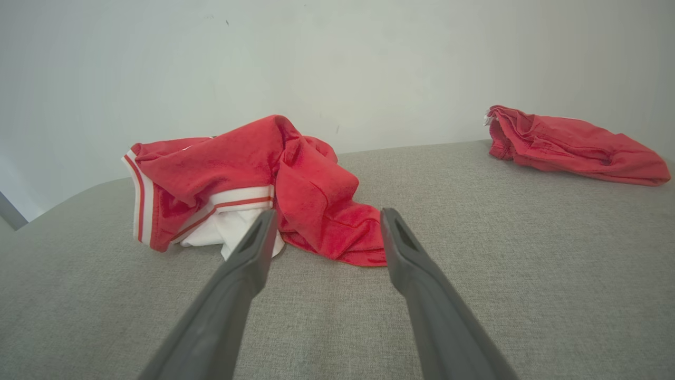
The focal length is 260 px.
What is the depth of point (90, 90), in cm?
61.6
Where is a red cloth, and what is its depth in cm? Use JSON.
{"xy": [554, 144], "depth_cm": 27.3}
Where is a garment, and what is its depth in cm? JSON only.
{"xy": [249, 170], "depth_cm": 21.6}
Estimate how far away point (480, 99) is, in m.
0.503
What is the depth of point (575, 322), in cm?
15.2
